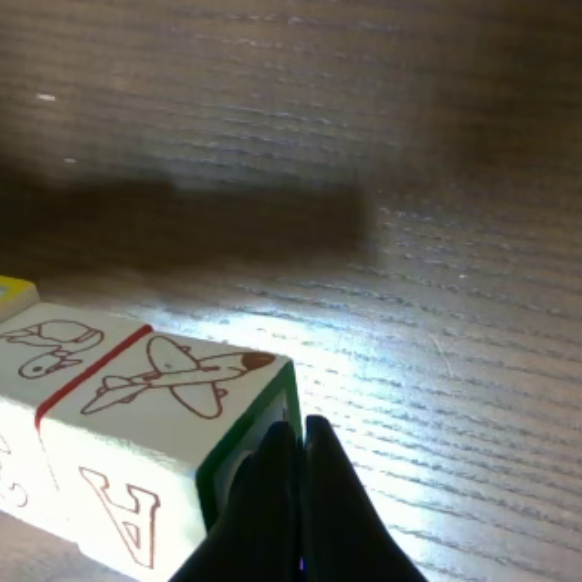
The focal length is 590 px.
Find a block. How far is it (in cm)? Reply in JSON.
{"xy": [152, 433], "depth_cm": 8.8}
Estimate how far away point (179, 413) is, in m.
0.092
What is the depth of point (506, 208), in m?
0.136
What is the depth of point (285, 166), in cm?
14.7
